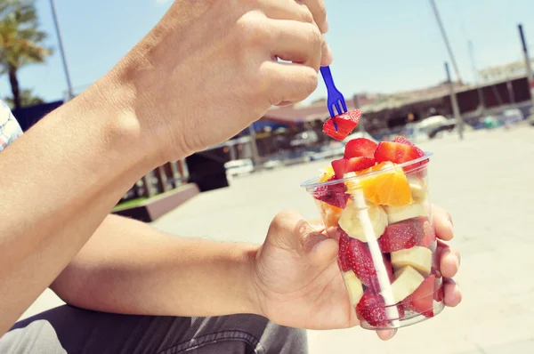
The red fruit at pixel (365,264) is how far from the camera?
58.1 centimeters
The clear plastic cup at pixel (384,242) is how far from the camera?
57.7 centimeters
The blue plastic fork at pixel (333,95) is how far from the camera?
60.6 centimeters
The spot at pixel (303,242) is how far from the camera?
57.8 centimeters
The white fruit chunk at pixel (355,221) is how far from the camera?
57.4 centimeters
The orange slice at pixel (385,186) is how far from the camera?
56.0 centimeters
